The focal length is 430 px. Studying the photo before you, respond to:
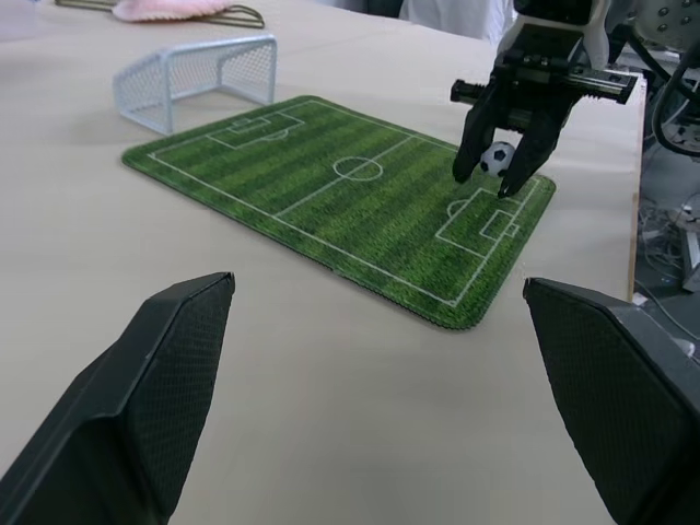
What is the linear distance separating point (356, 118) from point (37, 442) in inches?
13.61

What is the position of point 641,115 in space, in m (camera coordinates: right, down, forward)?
(0.351, -0.178, 0.508)

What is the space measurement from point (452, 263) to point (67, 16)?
1.993ft

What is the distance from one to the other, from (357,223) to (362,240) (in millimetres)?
15

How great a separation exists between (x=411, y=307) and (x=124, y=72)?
9.94 inches

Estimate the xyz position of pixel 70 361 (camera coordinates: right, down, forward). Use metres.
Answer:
(-0.095, 0.034, 0.146)

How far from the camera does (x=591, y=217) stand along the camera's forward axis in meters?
0.28

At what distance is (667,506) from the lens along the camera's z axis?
6.0 cm

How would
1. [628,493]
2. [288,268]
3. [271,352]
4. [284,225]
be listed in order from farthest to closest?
1. [284,225]
2. [288,268]
3. [271,352]
4. [628,493]

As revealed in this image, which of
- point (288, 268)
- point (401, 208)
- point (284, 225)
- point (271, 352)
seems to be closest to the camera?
point (271, 352)

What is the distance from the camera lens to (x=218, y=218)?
22.4 centimetres

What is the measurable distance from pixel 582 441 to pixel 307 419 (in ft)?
0.28

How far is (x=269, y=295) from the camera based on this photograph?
183 mm

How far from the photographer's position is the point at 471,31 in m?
0.96

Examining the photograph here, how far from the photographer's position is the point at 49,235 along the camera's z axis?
19.7cm

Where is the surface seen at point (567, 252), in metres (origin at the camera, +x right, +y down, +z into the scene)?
(0.124, -0.006, 0.242)

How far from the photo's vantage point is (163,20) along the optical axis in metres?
0.59

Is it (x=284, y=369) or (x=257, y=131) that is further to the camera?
(x=257, y=131)

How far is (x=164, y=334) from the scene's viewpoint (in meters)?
0.07

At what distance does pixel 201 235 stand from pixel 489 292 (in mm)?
140

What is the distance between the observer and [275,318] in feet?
0.57

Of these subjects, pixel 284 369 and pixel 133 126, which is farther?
pixel 133 126

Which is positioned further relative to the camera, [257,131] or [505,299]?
[257,131]
